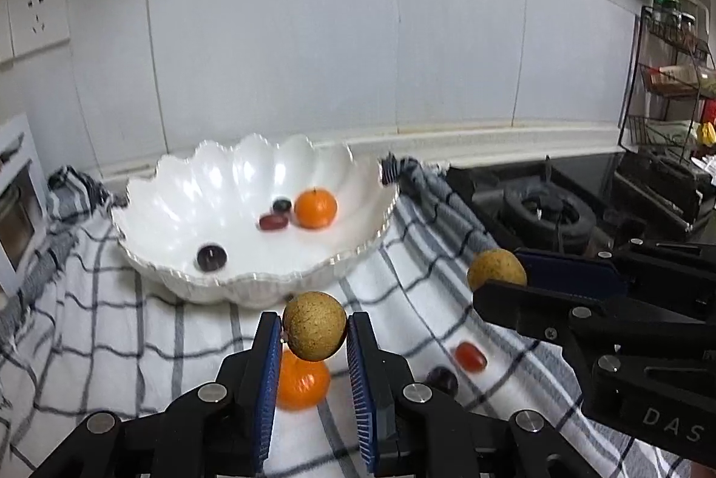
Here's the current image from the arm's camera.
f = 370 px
If the orange at pixel (316, 208) and the small round tan fruit at pixel (312, 320) were moved into a crowded drawer, which would need the smaller clear patch, the orange at pixel (316, 208) or the small round tan fruit at pixel (312, 320)?
the small round tan fruit

If the blueberry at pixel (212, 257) is the target, which direction of camera turn would correct the aim, left or right?
left

If the orange at pixel (316, 208) were moved to exactly where the small round tan fruit at pixel (312, 320) is, would it look smaller in the photo?
no

